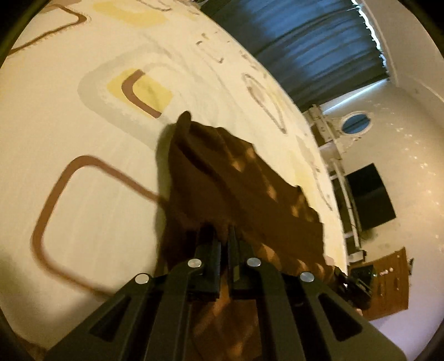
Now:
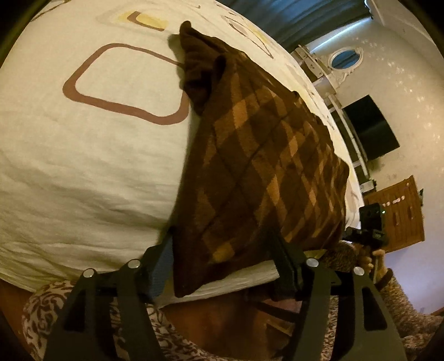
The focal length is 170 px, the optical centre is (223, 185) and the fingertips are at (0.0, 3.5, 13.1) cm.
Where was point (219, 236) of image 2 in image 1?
out of view
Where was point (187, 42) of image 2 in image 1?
[175, 166]
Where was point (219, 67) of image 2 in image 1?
[203, 235]
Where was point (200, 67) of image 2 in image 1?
[182, 228]
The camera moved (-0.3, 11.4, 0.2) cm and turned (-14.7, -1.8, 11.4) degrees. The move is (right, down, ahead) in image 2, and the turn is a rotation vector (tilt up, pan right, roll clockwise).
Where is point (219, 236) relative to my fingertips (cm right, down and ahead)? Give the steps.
Same point in image 1: out of view, so can't triangulate
Depth by eye ≈ 10.5 cm
Right of the camera ≈ -0.2 cm
Down from the camera ≈ 3.3 cm
From the fingertips = (right, down, depth) - fingertips = (-0.2, 3.3, 10.5) - (0.0, 3.5, 13.1) = (-0.2, -0.2, -2.6) cm
Between the fingers? yes
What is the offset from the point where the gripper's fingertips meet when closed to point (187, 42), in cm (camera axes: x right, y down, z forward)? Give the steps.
Same point in image 1: (175, 166)
Lens distortion: too large to triangulate
Depth by eye ≈ 13.6 cm
Right of the camera ≈ -4.0 cm
Down from the camera ≈ -16.0 cm
From the fingertips = (right, down, depth) - fingertips = (-4.0, -16.0, 13.6) - (0.0, 3.5, 13.1) = (-4.0, -19.5, 0.5) cm
Between the fingers? no
